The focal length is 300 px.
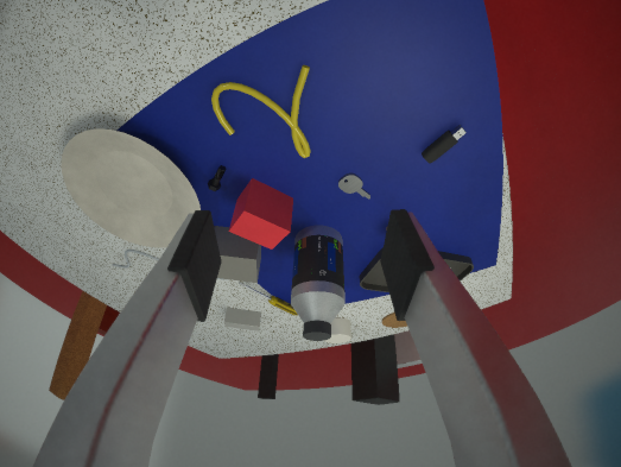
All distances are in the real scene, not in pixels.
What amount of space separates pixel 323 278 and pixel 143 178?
0.232m

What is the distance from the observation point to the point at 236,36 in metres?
0.187

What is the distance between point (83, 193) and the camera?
302 mm

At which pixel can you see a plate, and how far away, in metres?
(127,187), 0.309 metres

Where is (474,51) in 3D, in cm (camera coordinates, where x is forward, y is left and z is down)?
(18.5, -13.7, -14.5)

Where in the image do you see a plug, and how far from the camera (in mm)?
(443,144), 248 mm

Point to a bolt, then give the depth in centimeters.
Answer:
[216, 178], 29.0 centimeters

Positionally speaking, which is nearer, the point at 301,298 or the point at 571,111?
the point at 301,298

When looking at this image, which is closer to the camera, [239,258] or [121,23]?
[121,23]

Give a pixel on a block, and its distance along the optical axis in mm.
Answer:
[263,214], 284 mm

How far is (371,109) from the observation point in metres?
0.237

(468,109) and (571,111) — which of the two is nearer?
(468,109)

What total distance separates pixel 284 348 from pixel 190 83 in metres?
0.710

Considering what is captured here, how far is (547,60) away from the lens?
646 mm

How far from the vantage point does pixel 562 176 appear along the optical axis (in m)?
1.031

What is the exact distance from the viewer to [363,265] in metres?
0.427

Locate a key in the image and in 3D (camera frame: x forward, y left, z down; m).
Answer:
(353, 184), at (0.302, -0.044, -0.050)

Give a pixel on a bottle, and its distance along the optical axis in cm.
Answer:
(317, 279), 31.1 cm

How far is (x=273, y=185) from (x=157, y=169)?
13.1 centimetres

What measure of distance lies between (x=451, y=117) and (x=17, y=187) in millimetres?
620

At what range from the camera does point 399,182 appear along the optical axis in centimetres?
30.1

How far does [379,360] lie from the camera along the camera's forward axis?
145.7 centimetres

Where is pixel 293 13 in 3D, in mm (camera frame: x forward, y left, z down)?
(174, 11, -159)
